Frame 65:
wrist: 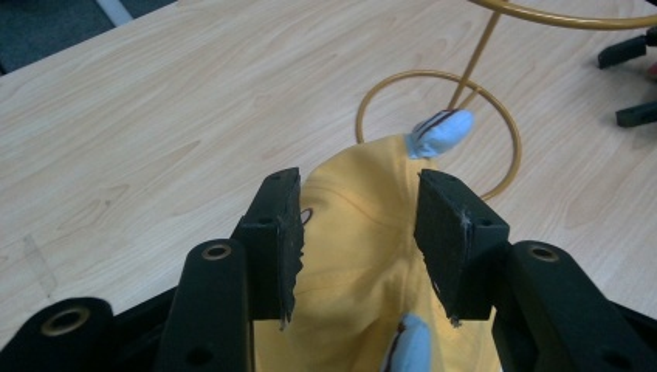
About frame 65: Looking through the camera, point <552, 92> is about 36 centimetres away.
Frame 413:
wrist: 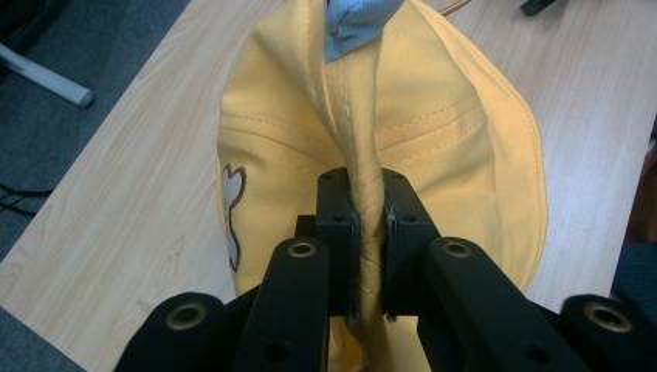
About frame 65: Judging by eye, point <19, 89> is 34 centimetres from the camera.
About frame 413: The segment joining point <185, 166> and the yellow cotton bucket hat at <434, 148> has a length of 34 centimetres.
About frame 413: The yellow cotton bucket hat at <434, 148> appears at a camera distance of 15 centimetres.
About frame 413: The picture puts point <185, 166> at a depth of 41 centimetres.
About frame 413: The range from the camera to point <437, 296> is 7 centimetres.
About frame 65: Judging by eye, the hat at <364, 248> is 17 centimetres from the camera.
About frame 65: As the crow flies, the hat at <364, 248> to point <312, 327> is 5 centimetres.
